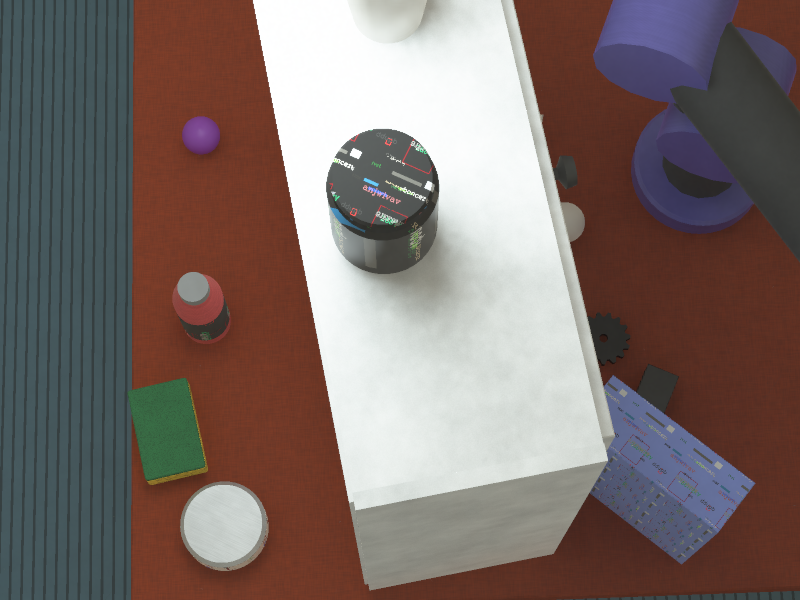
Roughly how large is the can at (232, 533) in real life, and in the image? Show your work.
Physical size ~ 8.7 cm
Opposite edges: (193, 494), (255, 556)
Size in the image = sqrt((255 - 193)**2 + (556 - 494)**2) = 88 px
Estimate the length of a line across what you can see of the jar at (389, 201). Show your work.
Physical size ~ 7.8 cm
Opposite edges: (327, 201), (438, 201)
Size in the image = 438 - 327 = 111 px
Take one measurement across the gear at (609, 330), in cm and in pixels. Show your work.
Physical size ~ 4.5 cm
Opposite edges: (606, 314), (615, 356)
Size in the image = sqrt((615 - 606)**2 + (356 - 314)**2) = 43 px
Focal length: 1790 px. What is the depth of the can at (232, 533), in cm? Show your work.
Depth = focal length * physical size / size in the image = 1790 * 8.7 / 88 = 177.0 cm
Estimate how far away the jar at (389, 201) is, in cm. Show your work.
Depth = focal length * physical size / size in the image = 1790 * 7.8 / 111 = 125.8 cm
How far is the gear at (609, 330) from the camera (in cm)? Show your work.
Depth = focal length * physical size / size in the image = 1790 * 4.5 / 43 = 187.3 cm
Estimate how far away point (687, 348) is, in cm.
183.8
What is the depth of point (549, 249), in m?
1.34
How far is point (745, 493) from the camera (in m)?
1.58
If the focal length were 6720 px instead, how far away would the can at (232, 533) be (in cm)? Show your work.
Depth = focal length * physical size / size in the image = 6720 * 8.7 / 88 = 664.4 cm
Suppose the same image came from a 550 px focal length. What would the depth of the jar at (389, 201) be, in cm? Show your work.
Depth = focal length * physical size / size in the image = 550 * 7.8 / 111 = 38.6 cm
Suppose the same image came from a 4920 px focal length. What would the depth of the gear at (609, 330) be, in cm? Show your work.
Depth = focal length * physical size / size in the image = 4920 * 4.5 / 43 = 514.9 cm
